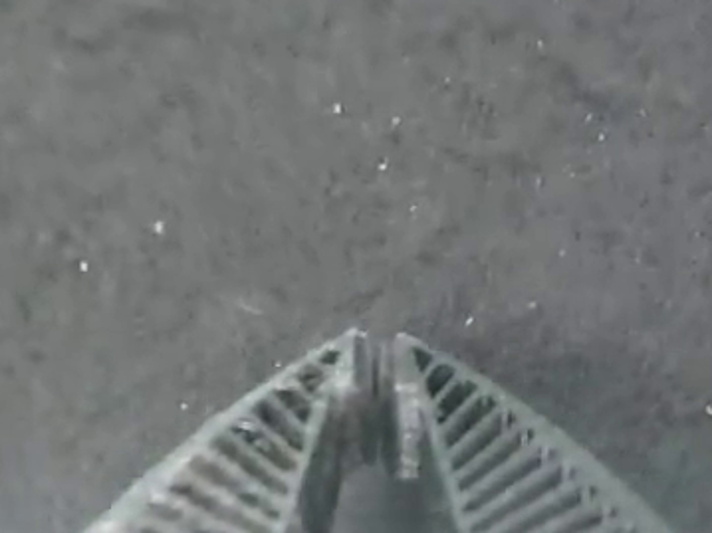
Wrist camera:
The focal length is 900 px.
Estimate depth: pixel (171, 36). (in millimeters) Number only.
152
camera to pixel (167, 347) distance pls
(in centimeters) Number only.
14.7
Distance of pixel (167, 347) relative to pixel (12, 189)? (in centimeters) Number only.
3.6
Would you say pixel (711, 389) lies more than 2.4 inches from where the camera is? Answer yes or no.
Yes.
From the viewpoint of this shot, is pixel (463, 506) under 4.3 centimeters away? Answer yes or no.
No.
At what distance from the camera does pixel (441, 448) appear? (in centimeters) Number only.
11.2
